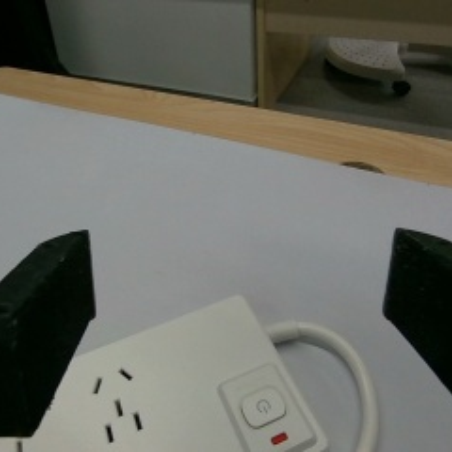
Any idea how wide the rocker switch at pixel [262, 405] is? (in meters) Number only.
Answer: 0.018
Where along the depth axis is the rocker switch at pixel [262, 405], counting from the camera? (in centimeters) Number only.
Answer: 17.4
